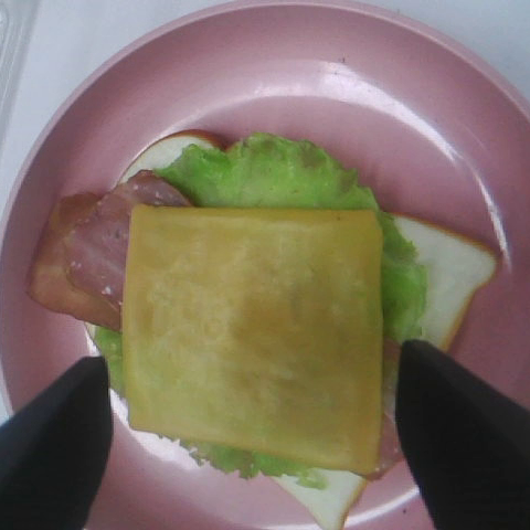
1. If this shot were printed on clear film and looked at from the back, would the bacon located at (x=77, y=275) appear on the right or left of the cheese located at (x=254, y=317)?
right
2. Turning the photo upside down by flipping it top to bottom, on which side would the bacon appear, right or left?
left
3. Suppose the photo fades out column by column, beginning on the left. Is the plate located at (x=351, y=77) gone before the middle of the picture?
no
